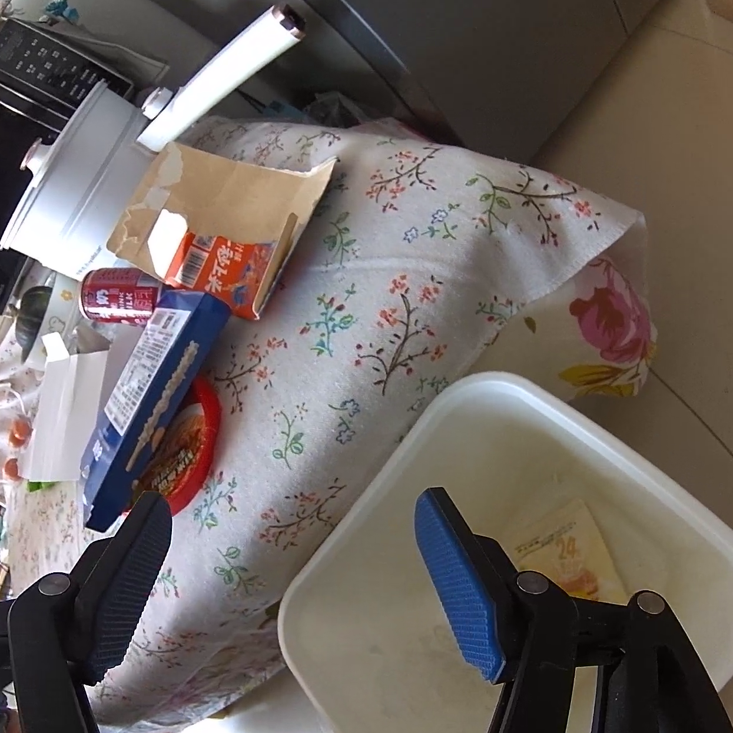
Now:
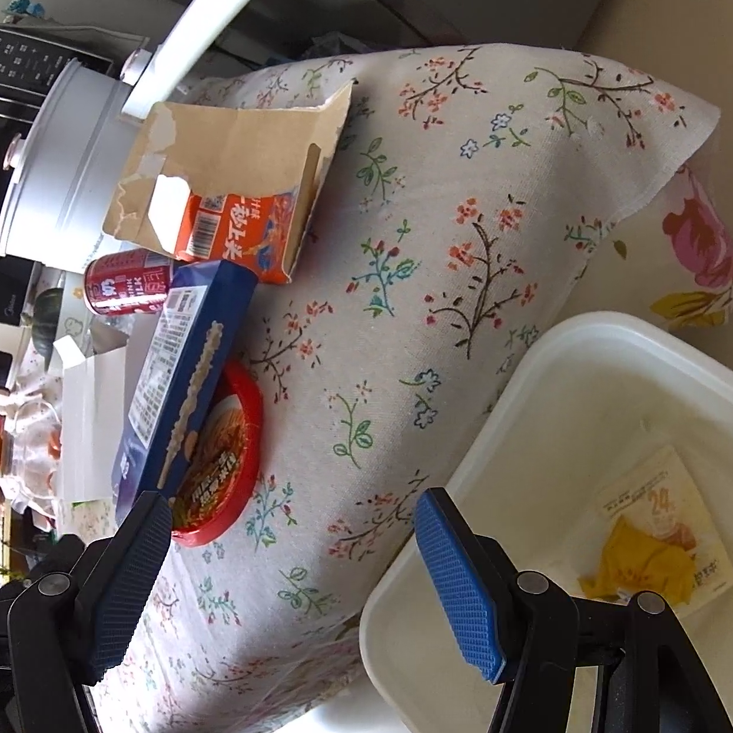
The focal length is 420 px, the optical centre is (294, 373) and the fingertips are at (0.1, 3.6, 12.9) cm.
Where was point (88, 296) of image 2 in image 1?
[82, 301]
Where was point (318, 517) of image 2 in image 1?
[254, 506]
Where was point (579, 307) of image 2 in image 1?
[484, 366]
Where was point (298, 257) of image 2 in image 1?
[266, 300]
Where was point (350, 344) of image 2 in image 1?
[296, 374]
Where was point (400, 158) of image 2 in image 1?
[359, 232]
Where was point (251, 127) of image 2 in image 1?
[245, 180]
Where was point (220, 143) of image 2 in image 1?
[217, 189]
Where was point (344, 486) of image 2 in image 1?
[277, 482]
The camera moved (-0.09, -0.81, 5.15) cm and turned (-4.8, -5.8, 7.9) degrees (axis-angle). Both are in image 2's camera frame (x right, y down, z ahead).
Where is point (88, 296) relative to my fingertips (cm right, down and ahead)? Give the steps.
Match in image 1: (82, 301)
Lens distortion: too large to triangulate
Depth by eye ≈ 30.1 cm
Right of the camera ≈ -16.4 cm
Down from the camera ≈ -6.2 cm
Offset = (right, down, depth) − fingertips = (-16.4, -6.2, 30.1) − (0.1, 3.6, 12.9) = (-16.5, -9.8, 17.2) cm
Would the fingertips close on that exact spot? no
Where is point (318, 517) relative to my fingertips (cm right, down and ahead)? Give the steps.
Match in image 1: (254, 506)
Lens distortion: small
Without the rotation = (254, 506) rotated by (4.8, 5.8, -7.9) degrees = (313, 469)
Shift in y = 469 − 517 = -48 px
Pixels from centre = 469 − 373 = 96 px
Depth = (focal length × move down − pixels from centre × move ahead) / shift = (420 × (-0.81) − 96 × 5.15) / (-48) = (-340.2 − 494.4) / (-48) = -834.6 / (-48) = 17.4 cm
Right of the camera ≈ 1.1 cm
Down from the camera ≈ 6.2 cm
Offset = (right, down, depth) − fingertips = (1.1, 6.2, 17.4) − (0.1, 3.6, 12.9) = (1.0, 2.6, 4.5) cm
Would the fingertips close on that exact spot? no
